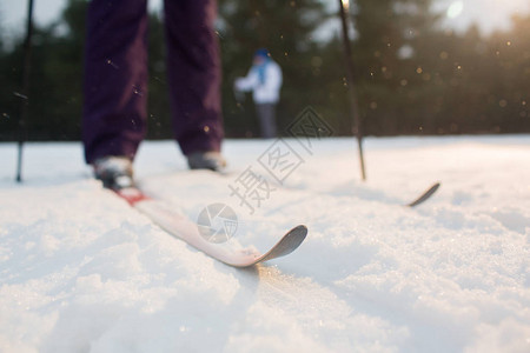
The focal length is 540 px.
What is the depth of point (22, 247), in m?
1.485
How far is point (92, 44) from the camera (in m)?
2.331
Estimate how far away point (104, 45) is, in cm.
231.0
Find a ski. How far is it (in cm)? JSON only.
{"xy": [199, 241], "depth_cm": 155.8}
